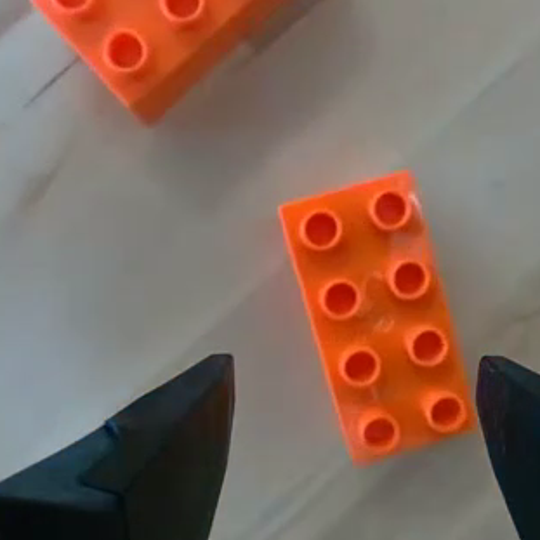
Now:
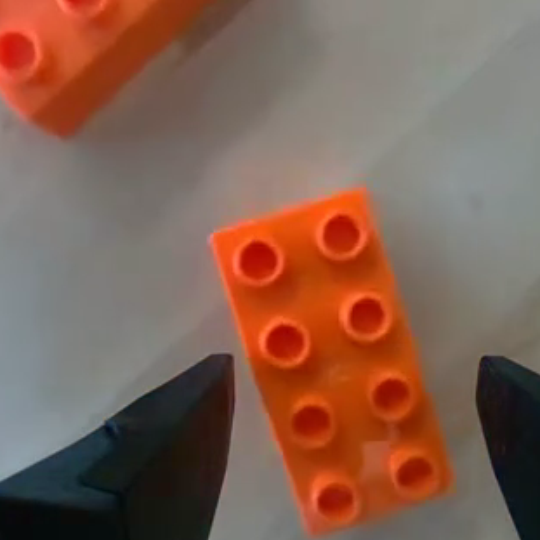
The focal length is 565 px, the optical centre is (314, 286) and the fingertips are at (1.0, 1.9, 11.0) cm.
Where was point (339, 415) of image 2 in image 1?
[383, 360]
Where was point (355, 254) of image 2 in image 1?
[401, 225]
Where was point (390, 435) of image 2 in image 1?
[425, 378]
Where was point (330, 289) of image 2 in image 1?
[379, 254]
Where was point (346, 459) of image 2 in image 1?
[388, 397]
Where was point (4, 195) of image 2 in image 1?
[96, 173]
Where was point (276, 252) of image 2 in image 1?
[336, 222]
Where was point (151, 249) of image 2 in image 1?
[221, 220]
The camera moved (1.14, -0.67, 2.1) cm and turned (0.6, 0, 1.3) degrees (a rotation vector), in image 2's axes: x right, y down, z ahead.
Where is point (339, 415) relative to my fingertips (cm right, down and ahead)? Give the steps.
Match in image 1: (383, 360)
Lens distortion: small
Corrected for the turn = (383, 360) rotated by (-0.6, 0, -1.3) degrees = (385, 364)
Shift in y = 364 - 415 = -51 px
Pixels from centre = 364 - 286 = 78 px
Depth = (focal length · move down - pixels from centre · move ahead) / shift = (565 · (-0.67) - 78 · 2.1) / (-51) = (-378.55 - 163.8) / (-51) = -542.35 / (-51) = 10.6 cm
Right of the camera = (x - centre x) · depth / focal length = (339 - 314) · 10.6 / 565 = 0.5 cm
Down from the camera = (y - centre y) · depth / focal length = (415 - 286) · 10.6 / 565 = 2.4 cm
Offset = (right, down, depth) - fingertips = (0.5, 2.4, 10.6) - (1.0, 1.9, 11.0) = (-0.5, 0.5, -0.4) cm
Would the fingertips close on that exact spot? yes
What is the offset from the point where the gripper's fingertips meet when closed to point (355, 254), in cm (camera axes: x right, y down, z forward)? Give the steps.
Match in image 1: (401, 225)
Lens distortion: small
Corrected for the turn = (401, 225) rotated by (-0.6, 0, -1.3) degrees = (400, 229)
Shift in x = 400 - 355 = 45 px
Pixels from centre = 400 - 314 = 86 px
Depth = (focal length · move right - pixels from centre · move ahead) / shift = (565 · 1.14 - 86 · 2.1) / 45 = (644.1 - 180.6) / 45 = 463.5 / 45 = 10.3 cm
Right of the camera = (x - centre x) · depth / focal length = (355 - 314) · 10.3 / 565 = 0.7 cm
Down from the camera = (y - centre y) · depth / focal length = (254 - 286) · 10.3 / 565 = -0.6 cm
Offset = (right, down, depth) - fingertips = (0.7, -0.6, 10.3) - (1.0, 1.9, 11.0) = (-0.3, -2.5, -0.7) cm
Would the fingertips close on that exact spot? no
